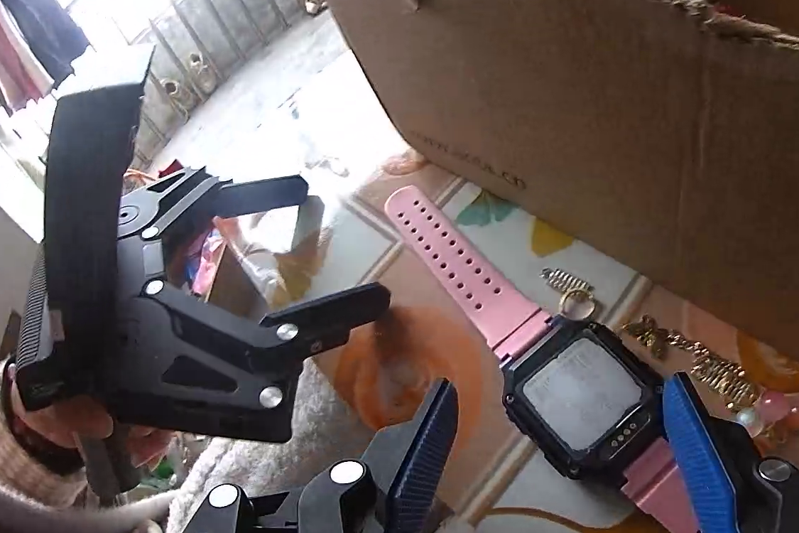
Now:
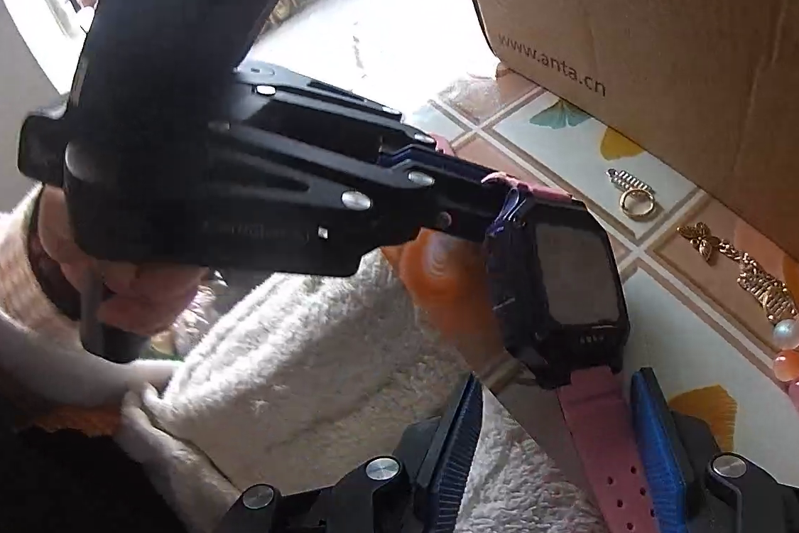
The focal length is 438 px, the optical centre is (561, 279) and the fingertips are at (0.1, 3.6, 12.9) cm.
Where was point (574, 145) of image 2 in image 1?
[505, 244]
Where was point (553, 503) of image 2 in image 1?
out of view
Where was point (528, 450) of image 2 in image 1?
out of view
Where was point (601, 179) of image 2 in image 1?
[537, 281]
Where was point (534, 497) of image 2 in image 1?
out of view
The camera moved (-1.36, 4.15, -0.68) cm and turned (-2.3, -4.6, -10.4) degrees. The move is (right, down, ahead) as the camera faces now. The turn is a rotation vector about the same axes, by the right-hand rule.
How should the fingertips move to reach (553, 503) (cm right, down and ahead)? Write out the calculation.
In image 1: out of view, so can't triangulate
Depth ≈ 16.3 cm
Right of the camera ≈ -0.3 cm
Down from the camera ≈ 9.2 cm
Offset = (right, down, depth) - fingertips = (-0.3, 9.2, 16.3) - (0.1, 3.6, 12.9) = (-0.4, 5.6, 3.4) cm
Between the fingers? no
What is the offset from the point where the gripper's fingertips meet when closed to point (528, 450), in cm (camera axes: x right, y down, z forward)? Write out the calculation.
In image 1: out of view, so can't triangulate
Depth ≈ 17.5 cm
Right of the camera ≈ -1.4 cm
Down from the camera ≈ 7.2 cm
Offset = (right, down, depth) - fingertips = (-1.4, 7.2, 17.5) - (0.1, 3.6, 12.9) = (-1.5, 3.6, 4.6) cm
Between the fingers? no
